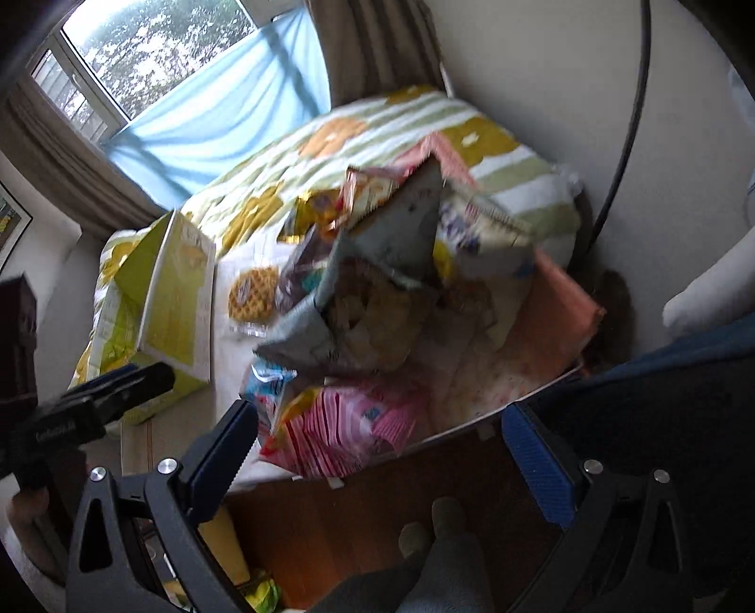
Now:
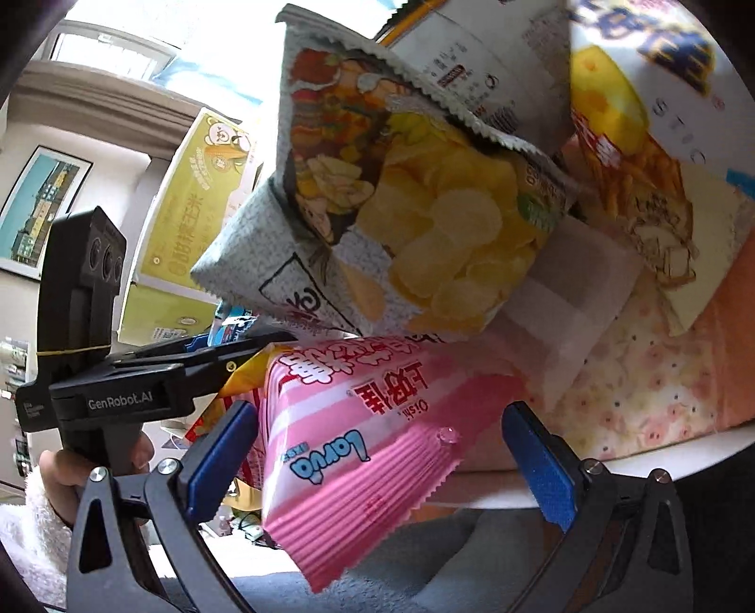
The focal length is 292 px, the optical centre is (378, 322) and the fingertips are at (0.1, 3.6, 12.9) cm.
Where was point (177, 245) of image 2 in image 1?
[169, 326]
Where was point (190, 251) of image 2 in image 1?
[178, 331]
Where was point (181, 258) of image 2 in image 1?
[172, 336]
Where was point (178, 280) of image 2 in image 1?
[171, 354]
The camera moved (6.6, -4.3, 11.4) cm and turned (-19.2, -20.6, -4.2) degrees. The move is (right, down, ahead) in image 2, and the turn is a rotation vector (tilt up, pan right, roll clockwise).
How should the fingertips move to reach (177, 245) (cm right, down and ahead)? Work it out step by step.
Match in image 1: (169, 326)
Lens distortion: noticeable, but triangulation still works here
Corrected for the turn = (169, 326) rotated by (19.2, 20.6, 4.2) degrees = (297, 221)
Disparity in x = 297 − 177 = 120 px
Pixels from centre = 297 − 378 = -81 px
Depth = (focal length × move right − pixels from centre × move ahead) / disparity = (292 × 6.6 − (-81) × 11.4) / 120 = (1927.2 − (-923.4)) / 120 = 2850.6 / 120 = 23.8 cm
Right of the camera ≈ -20.5 cm
Down from the camera ≈ -7.9 cm
Offset = (right, down, depth) − fingertips = (-20.5, -7.9, 23.8) − (0.1, 3.6, 12.9) = (-20.6, -11.5, 10.9) cm
Between the fingers? no
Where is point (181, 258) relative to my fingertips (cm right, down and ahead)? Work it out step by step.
Match in image 1: (172, 336)
Lens distortion: noticeable, but triangulation still works here
Corrected for the turn = (172, 336) rotated by (19.2, 20.6, 4.2) degrees = (300, 231)
Disparity in x = 300 − 181 = 119 px
Pixels from centre = 300 − 378 = -78 px
Depth = (focal length × move right − pixels from centre × move ahead) / disparity = (292 × 6.6 − (-78) × 11.4) / 119 = (1927.2 − (-889.2)) / 119 = 2816.4 / 119 = 23.7 cm
Right of the camera ≈ -19.6 cm
Down from the camera ≈ -6.5 cm
Offset = (right, down, depth) − fingertips = (-19.6, -6.5, 23.7) − (0.1, 3.6, 12.9) = (-19.7, -10.1, 10.8) cm
Between the fingers? no
